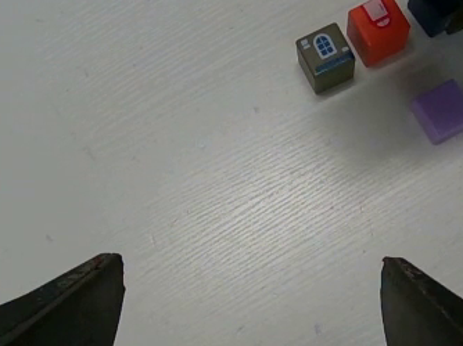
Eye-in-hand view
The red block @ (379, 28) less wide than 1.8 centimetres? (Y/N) N
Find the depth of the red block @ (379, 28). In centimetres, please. approx. 34.2 centimetres
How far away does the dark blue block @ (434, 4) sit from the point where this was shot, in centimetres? approx. 34.2 centimetres
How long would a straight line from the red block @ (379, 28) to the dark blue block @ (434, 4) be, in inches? approx. 1.5 inches
